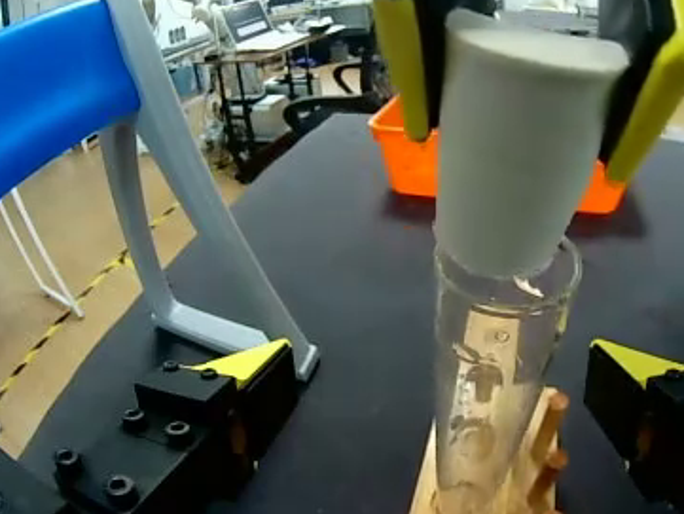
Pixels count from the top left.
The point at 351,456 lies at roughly 235 millimetres from the camera.
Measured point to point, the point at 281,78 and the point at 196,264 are 2823 millimetres apart.
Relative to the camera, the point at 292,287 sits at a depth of 368 millimetres.
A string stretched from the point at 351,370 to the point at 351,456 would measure 68 millimetres.
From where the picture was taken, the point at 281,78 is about 2872 millimetres away.
